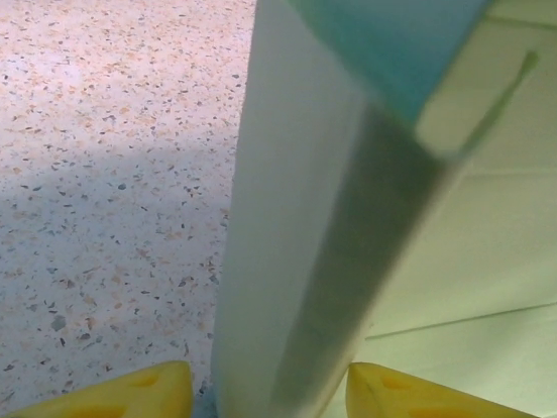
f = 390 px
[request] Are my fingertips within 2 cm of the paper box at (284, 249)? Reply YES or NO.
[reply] NO.
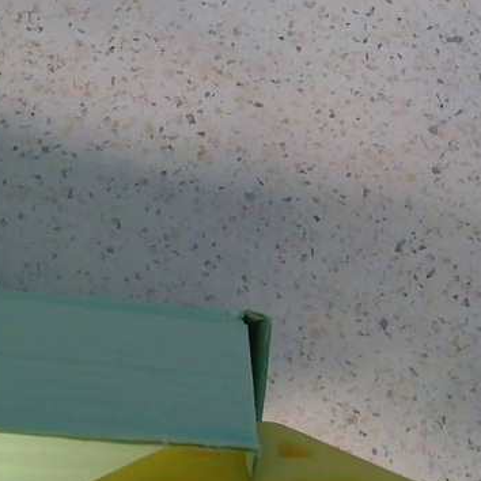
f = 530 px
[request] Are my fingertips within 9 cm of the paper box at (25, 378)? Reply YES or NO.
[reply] YES.
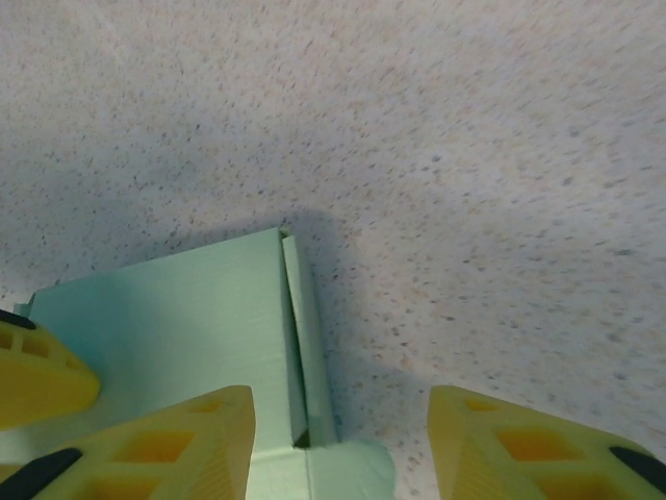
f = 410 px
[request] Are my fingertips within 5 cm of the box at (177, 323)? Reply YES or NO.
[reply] NO.
